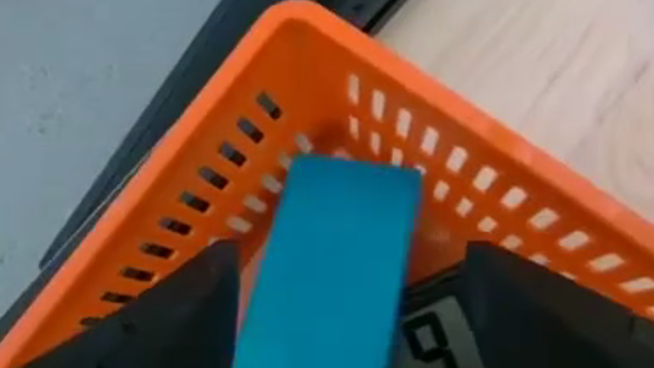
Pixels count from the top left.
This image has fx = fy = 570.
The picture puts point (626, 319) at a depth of 76mm.
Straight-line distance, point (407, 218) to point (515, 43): 66mm.
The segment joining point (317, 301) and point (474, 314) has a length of 39mm.
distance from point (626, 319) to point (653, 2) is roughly 120mm
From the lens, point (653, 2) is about 160mm away.
